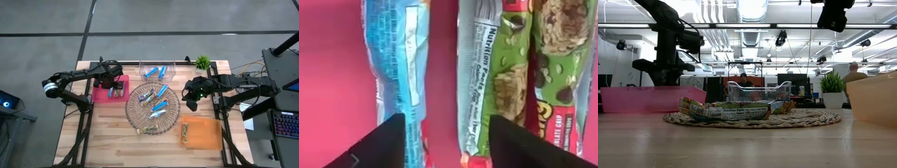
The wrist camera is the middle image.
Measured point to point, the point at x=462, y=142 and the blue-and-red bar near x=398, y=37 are 6 cm apart.
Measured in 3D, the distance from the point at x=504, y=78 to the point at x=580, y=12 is 4 cm.
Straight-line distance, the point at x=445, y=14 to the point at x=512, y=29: 4 cm.
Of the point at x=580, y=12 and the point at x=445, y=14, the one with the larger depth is the point at x=445, y=14.
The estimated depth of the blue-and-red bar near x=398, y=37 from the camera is 13 cm.
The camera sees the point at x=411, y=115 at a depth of 14 cm.
